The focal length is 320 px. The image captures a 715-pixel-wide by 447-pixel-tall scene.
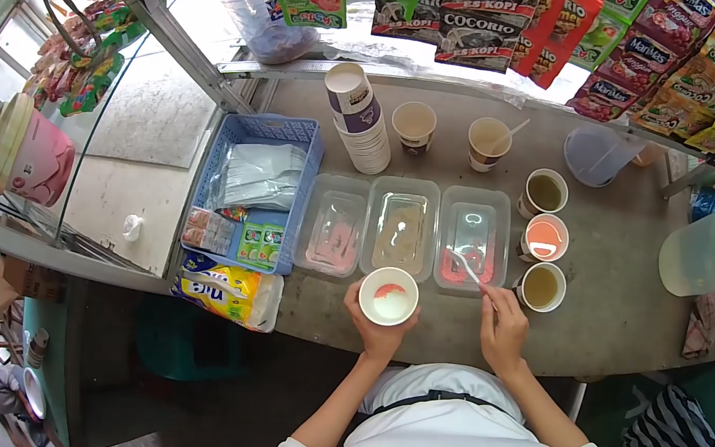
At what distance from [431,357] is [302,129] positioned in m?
0.477

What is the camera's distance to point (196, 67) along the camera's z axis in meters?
0.435

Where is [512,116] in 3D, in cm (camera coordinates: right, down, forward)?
(33.7, -23.2, 61.1)

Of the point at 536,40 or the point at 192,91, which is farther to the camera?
the point at 192,91

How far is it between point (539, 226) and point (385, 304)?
1.134 ft

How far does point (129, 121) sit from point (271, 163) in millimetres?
498

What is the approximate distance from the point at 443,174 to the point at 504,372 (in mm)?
375

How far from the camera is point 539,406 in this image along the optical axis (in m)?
0.333

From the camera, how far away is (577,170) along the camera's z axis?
0.531 meters

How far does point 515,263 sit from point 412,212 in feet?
0.700

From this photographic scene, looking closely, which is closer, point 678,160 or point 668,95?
point 668,95

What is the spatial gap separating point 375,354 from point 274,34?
53.1cm

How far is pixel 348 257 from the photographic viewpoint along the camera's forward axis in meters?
0.570

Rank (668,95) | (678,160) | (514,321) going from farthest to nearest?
1. (678,160)
2. (514,321)
3. (668,95)

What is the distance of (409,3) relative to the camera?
0.786ft

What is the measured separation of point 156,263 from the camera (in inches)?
20.72

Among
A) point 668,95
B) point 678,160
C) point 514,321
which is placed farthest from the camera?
point 678,160

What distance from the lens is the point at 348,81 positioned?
15.04 inches

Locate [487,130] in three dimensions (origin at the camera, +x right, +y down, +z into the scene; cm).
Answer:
(22.7, -16.1, 51.2)

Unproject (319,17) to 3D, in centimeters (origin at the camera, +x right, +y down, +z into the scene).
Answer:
(-4.5, -21.6, 28.8)

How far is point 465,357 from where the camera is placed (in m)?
0.482

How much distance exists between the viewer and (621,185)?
522 millimetres

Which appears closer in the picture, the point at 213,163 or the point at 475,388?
the point at 475,388
